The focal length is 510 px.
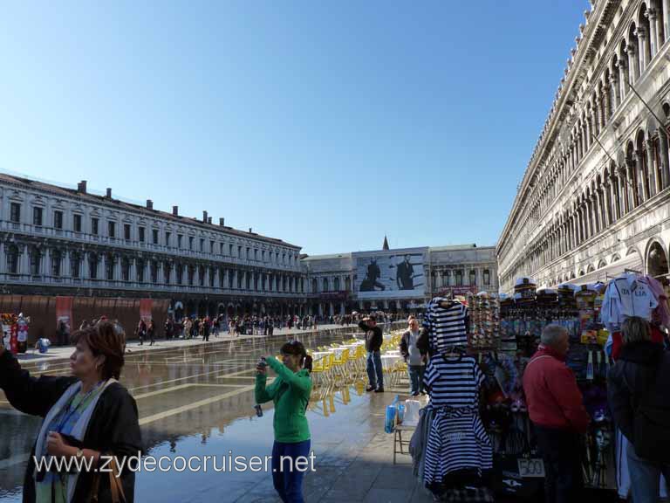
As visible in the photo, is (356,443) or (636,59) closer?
(356,443)

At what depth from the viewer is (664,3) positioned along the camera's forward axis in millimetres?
12039

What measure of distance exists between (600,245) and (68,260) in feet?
142

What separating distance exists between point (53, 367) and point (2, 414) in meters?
9.22

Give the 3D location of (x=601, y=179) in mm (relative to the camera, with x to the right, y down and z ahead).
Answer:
(9743, -2631, 18703)

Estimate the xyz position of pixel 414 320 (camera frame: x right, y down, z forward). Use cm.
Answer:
(164, 141, 1051)

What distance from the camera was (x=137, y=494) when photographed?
5.29 metres

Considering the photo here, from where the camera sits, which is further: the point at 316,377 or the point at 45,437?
the point at 316,377

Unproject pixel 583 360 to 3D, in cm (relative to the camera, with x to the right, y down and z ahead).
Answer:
(274, 120, 565)

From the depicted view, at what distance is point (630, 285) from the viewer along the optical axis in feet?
17.6

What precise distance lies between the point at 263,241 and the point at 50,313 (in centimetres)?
4957

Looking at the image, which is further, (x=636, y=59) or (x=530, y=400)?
(x=636, y=59)

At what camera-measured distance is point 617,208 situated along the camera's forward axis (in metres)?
17.1

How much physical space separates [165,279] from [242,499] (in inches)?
2206

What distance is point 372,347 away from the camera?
433 inches

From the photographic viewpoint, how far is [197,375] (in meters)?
15.5

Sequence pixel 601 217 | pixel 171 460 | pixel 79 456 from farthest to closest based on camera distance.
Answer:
pixel 601 217 → pixel 171 460 → pixel 79 456

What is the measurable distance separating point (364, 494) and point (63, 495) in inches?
131

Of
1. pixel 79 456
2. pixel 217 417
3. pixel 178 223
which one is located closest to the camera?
pixel 79 456

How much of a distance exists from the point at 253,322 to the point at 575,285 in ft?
135

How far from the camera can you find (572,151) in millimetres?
24391

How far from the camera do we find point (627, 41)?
14.8m

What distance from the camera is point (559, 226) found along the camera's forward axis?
2859 cm
